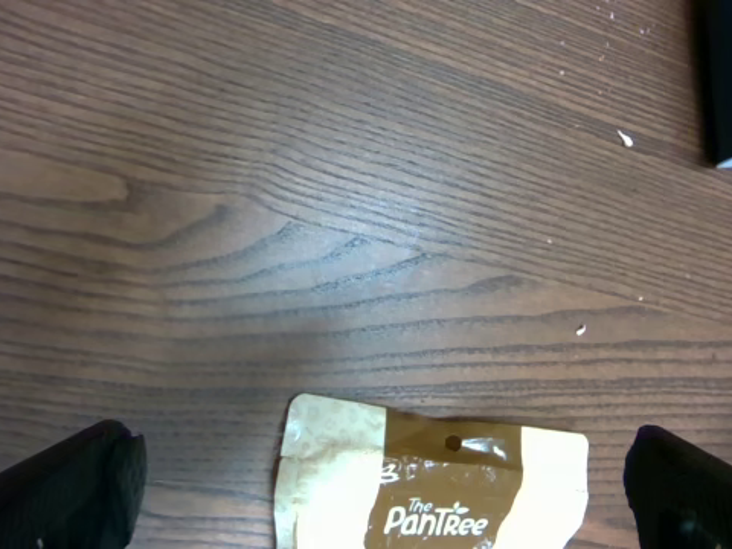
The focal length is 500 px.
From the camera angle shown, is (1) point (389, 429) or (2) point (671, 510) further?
(1) point (389, 429)

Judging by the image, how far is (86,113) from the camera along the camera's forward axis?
0.197 meters

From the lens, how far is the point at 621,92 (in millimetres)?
263

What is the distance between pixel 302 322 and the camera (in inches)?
8.74

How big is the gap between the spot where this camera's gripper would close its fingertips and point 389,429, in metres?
0.136

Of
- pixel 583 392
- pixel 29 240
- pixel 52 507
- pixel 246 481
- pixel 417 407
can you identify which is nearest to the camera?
pixel 52 507

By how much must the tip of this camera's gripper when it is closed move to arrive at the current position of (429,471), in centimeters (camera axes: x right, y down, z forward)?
(2.8, 5.5, 12.6)

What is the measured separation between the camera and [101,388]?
0.201m

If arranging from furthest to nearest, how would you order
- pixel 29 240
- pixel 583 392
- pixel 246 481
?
pixel 583 392
pixel 246 481
pixel 29 240

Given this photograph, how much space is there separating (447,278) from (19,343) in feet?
0.599

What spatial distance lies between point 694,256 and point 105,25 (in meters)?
0.318

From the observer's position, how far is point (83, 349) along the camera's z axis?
0.199 m

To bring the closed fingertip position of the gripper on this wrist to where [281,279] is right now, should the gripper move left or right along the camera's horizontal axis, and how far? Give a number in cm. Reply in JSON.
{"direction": "left", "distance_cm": 3.8}

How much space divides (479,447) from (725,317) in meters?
0.179

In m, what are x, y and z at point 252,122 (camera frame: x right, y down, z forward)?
(-0.049, -0.065, 0.214)

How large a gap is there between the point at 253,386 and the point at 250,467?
3.6cm

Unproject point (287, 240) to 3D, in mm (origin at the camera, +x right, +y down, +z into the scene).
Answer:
(-35, -15, 219)

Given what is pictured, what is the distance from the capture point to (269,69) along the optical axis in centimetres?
21.5

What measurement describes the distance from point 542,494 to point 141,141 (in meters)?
0.240

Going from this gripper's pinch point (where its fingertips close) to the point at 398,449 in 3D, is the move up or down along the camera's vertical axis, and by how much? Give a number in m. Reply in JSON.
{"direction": "down", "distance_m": 0.044}

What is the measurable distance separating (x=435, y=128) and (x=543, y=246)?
0.082 metres

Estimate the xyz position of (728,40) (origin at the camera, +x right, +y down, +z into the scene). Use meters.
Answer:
(0.191, -0.124, 0.256)

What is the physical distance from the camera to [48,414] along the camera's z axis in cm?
19.6

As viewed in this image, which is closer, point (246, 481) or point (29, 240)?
point (29, 240)

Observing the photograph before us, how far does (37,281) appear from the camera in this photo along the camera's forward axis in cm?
19.4

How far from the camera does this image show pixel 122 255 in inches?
7.95

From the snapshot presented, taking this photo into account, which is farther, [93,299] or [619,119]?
[619,119]
